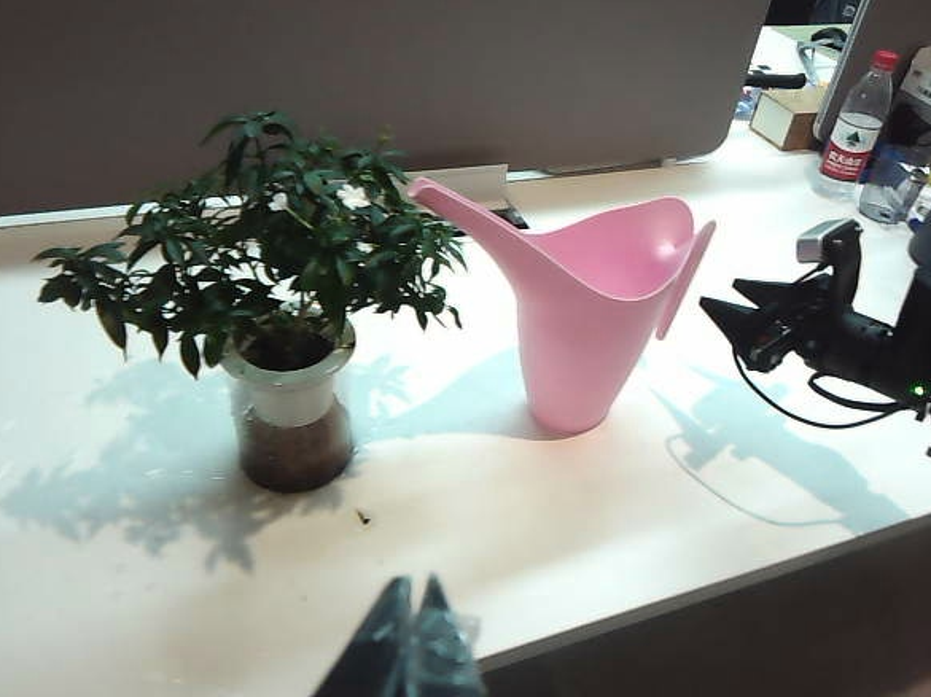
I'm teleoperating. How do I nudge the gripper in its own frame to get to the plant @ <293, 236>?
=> left by 12.1cm / down by 10.5cm / forward by 37.6cm
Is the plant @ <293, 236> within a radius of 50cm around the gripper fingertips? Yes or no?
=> yes
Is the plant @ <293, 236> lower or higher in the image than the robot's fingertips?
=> higher
